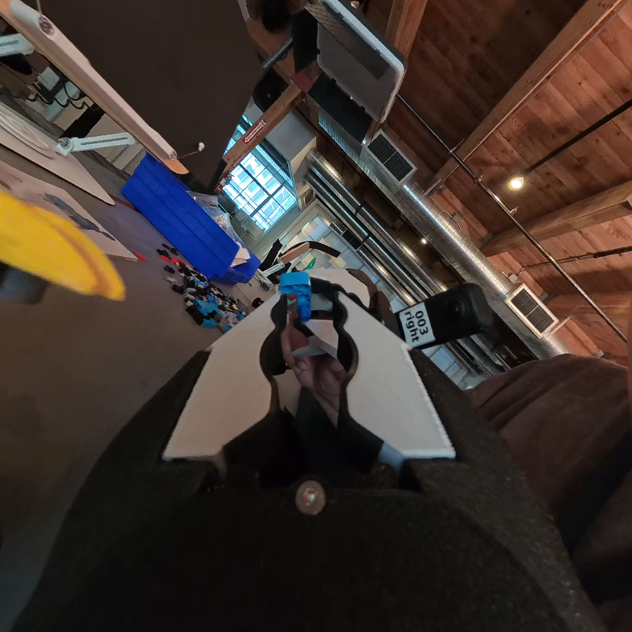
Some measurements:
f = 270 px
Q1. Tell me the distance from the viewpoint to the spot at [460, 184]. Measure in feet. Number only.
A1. 12.4

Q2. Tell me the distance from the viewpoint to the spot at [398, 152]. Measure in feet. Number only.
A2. 11.4

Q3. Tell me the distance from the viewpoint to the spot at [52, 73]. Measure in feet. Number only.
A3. 7.7

